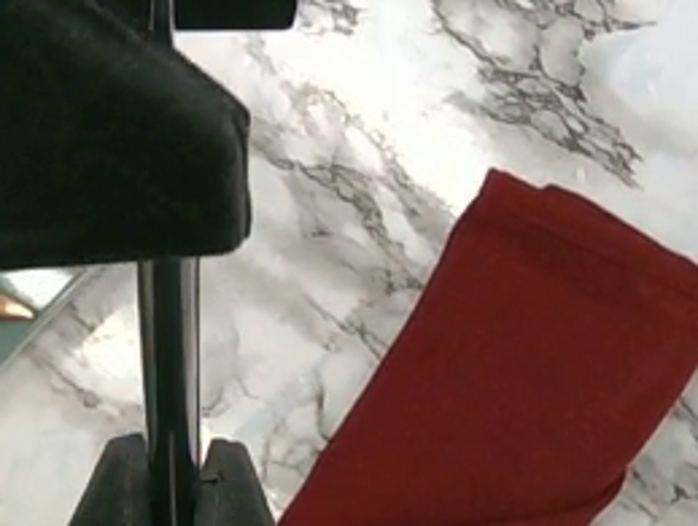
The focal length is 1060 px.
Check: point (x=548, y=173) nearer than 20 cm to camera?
no

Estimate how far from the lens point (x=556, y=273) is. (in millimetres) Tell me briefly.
Point (x=556, y=273) has a depth from the camera of 357 mm.

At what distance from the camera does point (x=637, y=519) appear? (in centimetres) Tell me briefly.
In this image, the depth of point (x=637, y=519) is roughly 36.3 cm.

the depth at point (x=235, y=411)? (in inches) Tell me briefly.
The range from the camera to point (x=235, y=411) is 16.1 in.

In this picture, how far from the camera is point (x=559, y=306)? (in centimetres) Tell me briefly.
The distance from the camera to point (x=559, y=306) is 35.5 cm.

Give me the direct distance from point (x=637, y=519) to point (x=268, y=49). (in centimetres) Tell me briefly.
Point (x=637, y=519) and point (x=268, y=49) are 22.6 cm apart.

